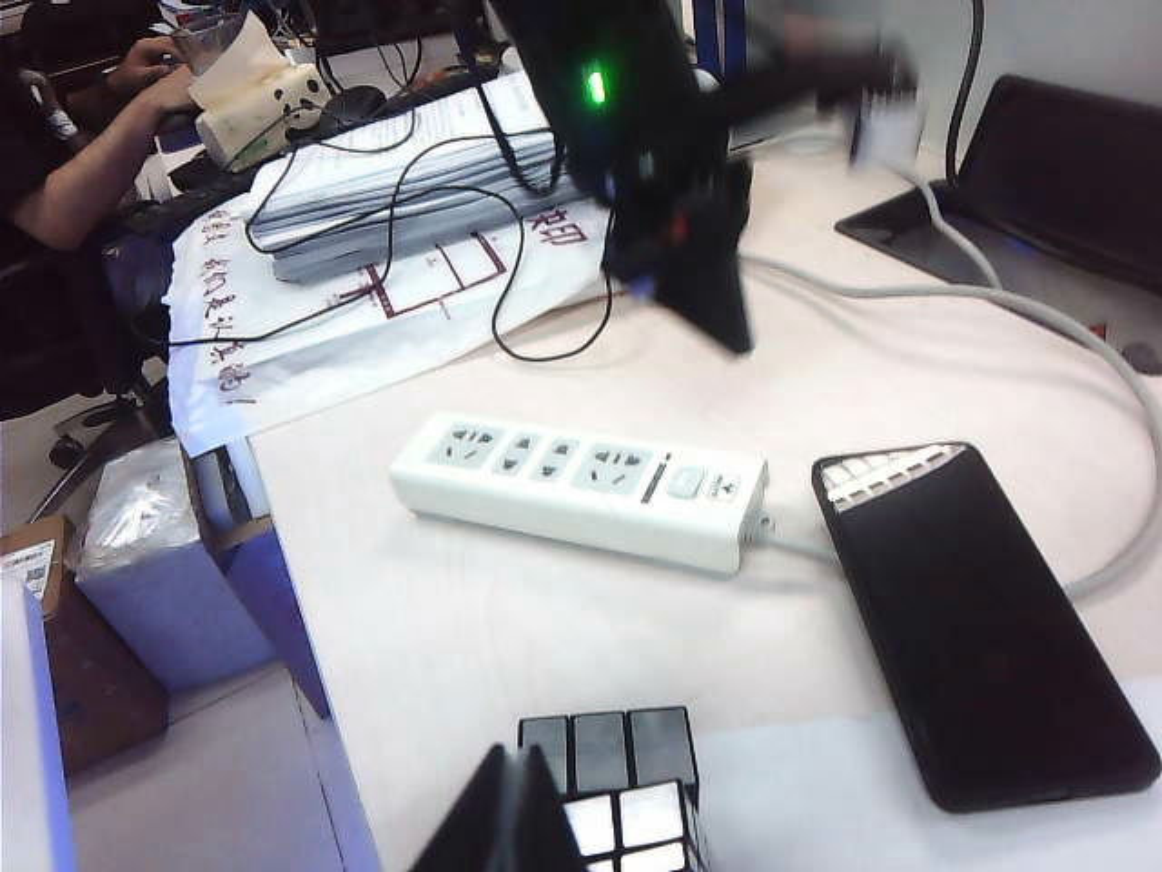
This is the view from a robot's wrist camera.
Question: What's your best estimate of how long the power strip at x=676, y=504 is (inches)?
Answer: 7.8 inches

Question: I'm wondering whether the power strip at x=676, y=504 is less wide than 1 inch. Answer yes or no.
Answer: no

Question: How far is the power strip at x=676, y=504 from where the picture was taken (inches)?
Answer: 15.4 inches

